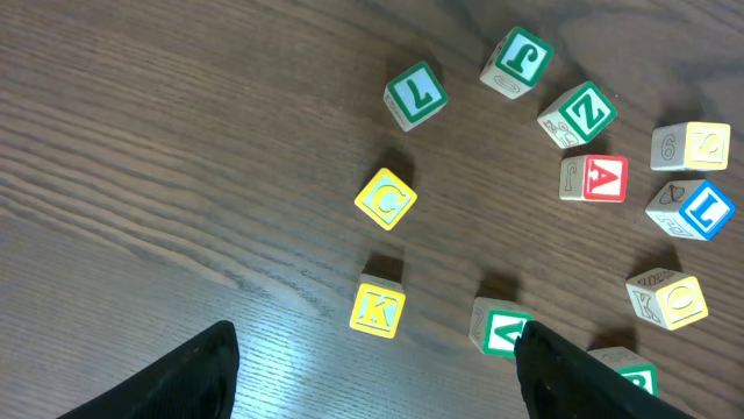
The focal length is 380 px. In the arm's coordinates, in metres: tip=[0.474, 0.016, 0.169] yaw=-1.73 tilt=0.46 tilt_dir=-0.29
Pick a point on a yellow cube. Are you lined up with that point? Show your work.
Yellow cube: at (386, 198)
Going straight down, the gripper lands at: (357, 256)
Error right in the image ≈ 0.017 m
Error up in the image ≈ 0.040 m
Image right, in the arm's axes = (cos(yaw), sin(yaw)) = (cos(-1.73), sin(-1.73)) = (-0.159, -0.987)
Image up, in the arm's axes = (-sin(yaw), cos(yaw)) = (0.987, -0.159)
Move = error right · image right + error up · image up = 0.017 · (-0.159, -0.987) + 0.040 · (0.987, -0.159) = (0.037, -0.023) m
Target = tip + move = (0.474, 0.016) + (0.037, -0.023) = (0.511, -0.007) m
Length of the move = √(0.037² + (-0.023)²) = 0.044 m
Lined up (within 0.02 m)? 0.044 ≥ 0.02, so no
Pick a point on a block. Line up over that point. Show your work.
Block: at (691, 208)
Going straight down, the gripper lands at: (357, 256)
Error right in the image ≈ 0.221 m
Error up in the image ≈ 0.036 m
Image right, in the arm's axes = (cos(yaw), sin(yaw)) = (cos(-1.73), sin(-1.73)) = (-0.159, -0.987)
Image up, in the arm's axes = (-sin(yaw), cos(yaw)) = (0.987, -0.159)
Move = error right · image right + error up · image up = 0.221 · (-0.159, -0.987) + 0.036 · (0.987, -0.159) = (0.000, -0.224) m
Target = tip + move = (0.474, 0.016) + (0.000, -0.224) = (0.474, -0.208) m
Length of the move = √(0.000² + (-0.224)²) = 0.224 m
Lined up already (within 0.02 m)? 0.224 ≥ 0.02, so no
